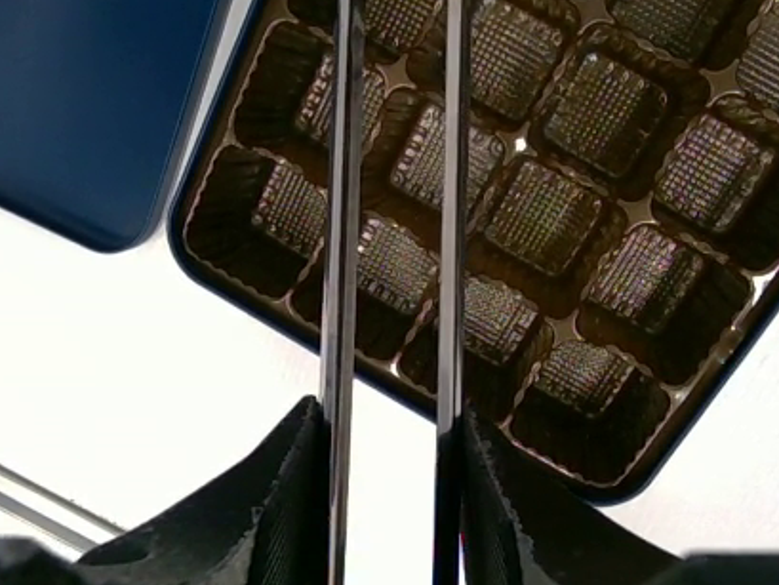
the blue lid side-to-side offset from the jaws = Left by 16.0 centimetres.
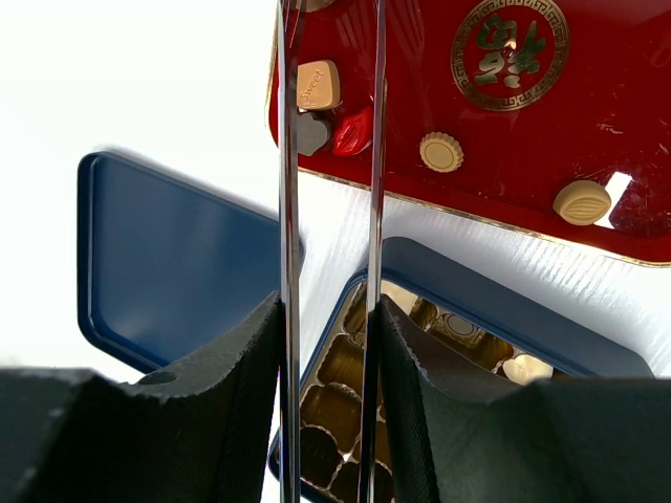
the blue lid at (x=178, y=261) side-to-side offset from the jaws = Left by 12.1 centimetres.
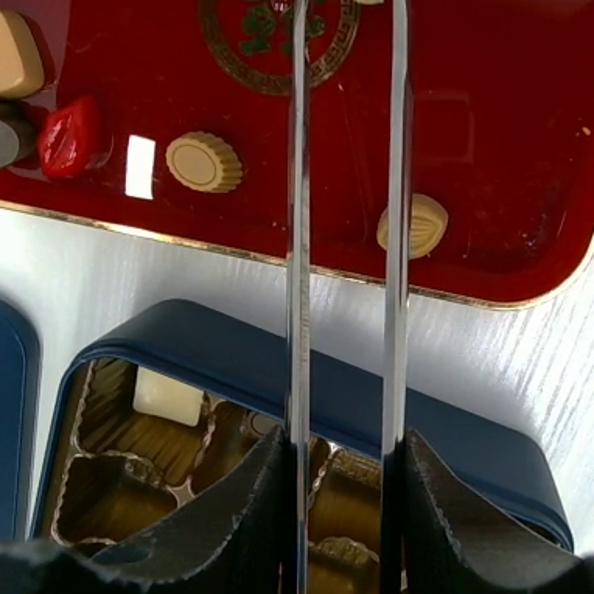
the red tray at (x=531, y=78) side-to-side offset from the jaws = Right by 6.1 centimetres.
